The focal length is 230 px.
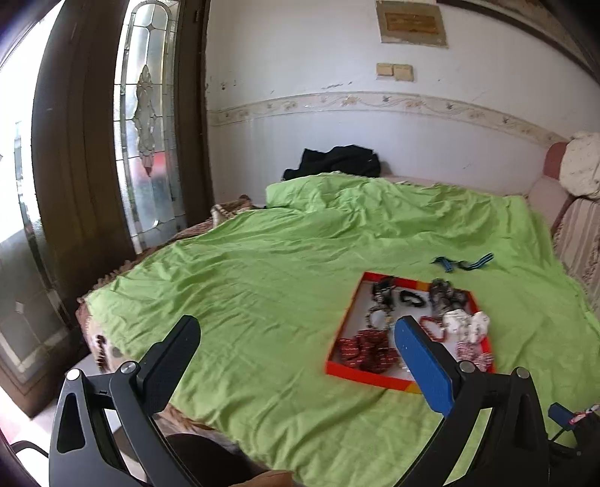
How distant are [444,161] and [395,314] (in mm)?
820

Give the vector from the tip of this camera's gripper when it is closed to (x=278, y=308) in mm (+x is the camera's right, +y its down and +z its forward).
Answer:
(-38, 76, 298)

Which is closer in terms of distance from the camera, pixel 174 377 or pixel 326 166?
pixel 174 377

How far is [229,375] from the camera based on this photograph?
27.9 cm

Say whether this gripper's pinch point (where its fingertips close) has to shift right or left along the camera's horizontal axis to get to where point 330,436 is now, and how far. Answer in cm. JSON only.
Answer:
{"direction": "right", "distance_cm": 3.8}

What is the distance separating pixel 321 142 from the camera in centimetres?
102.9

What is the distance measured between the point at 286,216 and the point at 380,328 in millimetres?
533

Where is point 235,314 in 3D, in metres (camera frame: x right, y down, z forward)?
(-0.117, 0.118, 0.405)

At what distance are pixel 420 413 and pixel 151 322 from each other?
468mm

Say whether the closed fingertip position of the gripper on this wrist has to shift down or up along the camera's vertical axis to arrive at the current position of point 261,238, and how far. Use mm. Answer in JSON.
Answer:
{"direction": "up", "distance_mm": 73}

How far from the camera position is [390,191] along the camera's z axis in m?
0.73

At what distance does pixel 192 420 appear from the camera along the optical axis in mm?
223

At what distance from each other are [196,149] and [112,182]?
1.790 feet

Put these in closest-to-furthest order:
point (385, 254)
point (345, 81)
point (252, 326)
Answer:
point (252, 326) < point (385, 254) < point (345, 81)

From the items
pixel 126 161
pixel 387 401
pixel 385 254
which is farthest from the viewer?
pixel 126 161

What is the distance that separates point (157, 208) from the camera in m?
1.01

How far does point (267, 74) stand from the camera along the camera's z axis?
0.97m

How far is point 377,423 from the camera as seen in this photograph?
0.696 feet

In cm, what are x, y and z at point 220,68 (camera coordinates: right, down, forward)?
(-48.0, -112.6, 103.5)

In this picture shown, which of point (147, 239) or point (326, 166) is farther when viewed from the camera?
point (147, 239)

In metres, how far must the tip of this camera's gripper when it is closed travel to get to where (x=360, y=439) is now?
0.21

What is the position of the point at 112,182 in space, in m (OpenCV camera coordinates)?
(-0.809, -0.297, 0.730)

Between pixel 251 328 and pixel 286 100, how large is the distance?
110.1 cm

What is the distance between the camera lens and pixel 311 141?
1.05 m

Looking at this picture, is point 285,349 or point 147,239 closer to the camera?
point 285,349

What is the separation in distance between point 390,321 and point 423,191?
0.52m

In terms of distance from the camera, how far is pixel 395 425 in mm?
206
